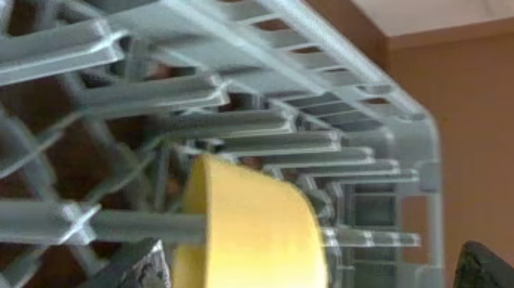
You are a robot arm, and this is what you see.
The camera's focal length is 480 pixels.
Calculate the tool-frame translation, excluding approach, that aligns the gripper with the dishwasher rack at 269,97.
left: 0.026 metres and down: 0.082 metres
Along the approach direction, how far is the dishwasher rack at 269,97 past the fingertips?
0.248 metres
